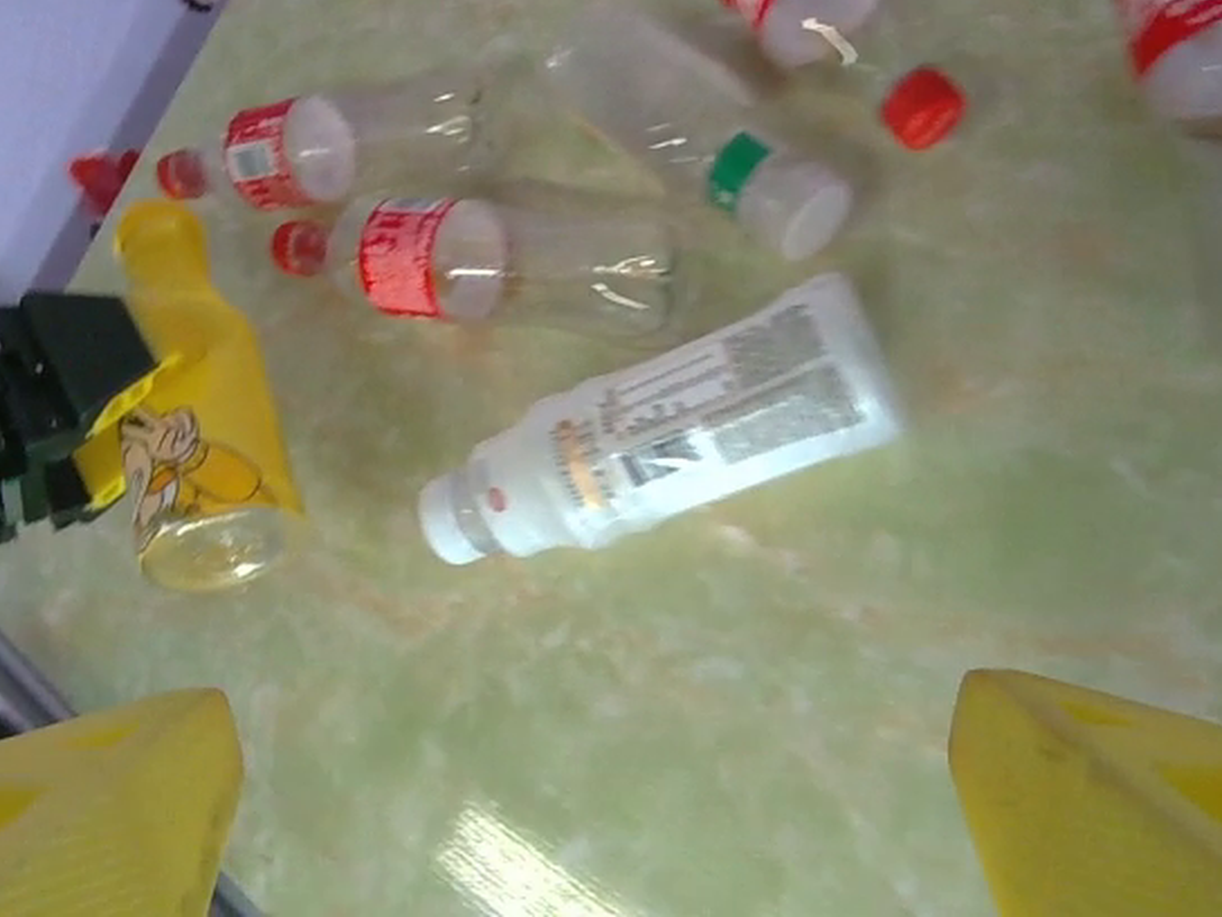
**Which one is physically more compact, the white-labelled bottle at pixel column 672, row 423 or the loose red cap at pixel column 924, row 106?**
loose red cap

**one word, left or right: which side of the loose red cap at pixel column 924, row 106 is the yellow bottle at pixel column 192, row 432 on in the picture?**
left

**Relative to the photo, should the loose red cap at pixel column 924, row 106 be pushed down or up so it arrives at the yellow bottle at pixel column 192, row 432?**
down

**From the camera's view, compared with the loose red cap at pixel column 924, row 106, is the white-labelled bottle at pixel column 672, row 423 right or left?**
left

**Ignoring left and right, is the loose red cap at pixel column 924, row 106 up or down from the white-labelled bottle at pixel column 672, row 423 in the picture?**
up

